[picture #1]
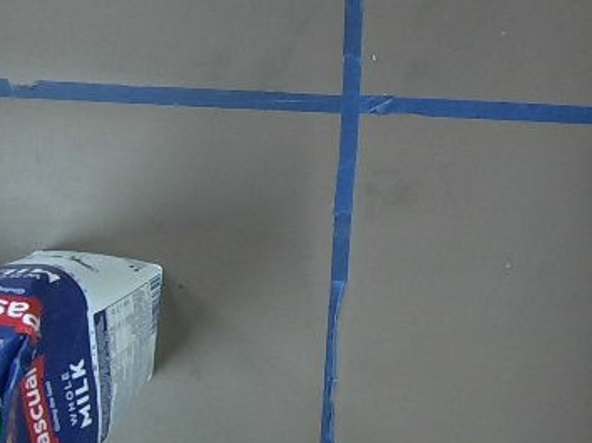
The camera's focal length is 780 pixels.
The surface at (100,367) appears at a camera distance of 36 centimeters.
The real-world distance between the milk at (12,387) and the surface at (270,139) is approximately 21 centimeters.
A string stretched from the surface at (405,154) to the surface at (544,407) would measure 17 centimeters.
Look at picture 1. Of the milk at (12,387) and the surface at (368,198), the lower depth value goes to the milk at (12,387).
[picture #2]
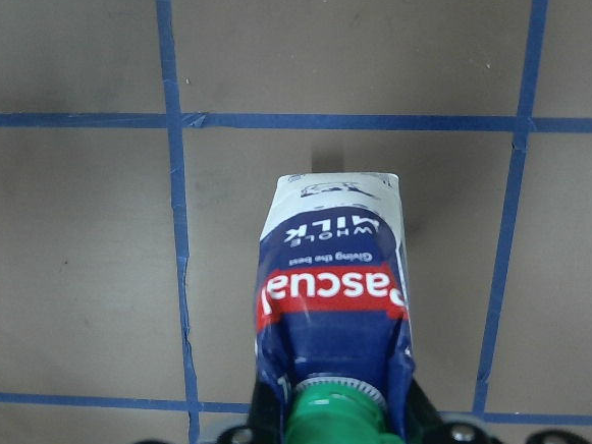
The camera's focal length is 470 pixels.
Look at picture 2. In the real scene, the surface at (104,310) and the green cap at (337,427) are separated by 30 centimeters, point to point.
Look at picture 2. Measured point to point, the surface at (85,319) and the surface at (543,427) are 39 centimeters apart.
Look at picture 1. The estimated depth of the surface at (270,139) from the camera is 44 centimeters.
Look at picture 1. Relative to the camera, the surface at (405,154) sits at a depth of 44 centimeters.
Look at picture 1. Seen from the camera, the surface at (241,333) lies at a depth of 46 centimeters.
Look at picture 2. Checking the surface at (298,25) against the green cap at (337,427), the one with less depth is the green cap at (337,427).
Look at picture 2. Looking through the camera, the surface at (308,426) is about 13 centimeters away.
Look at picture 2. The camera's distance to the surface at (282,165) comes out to 33 centimeters.
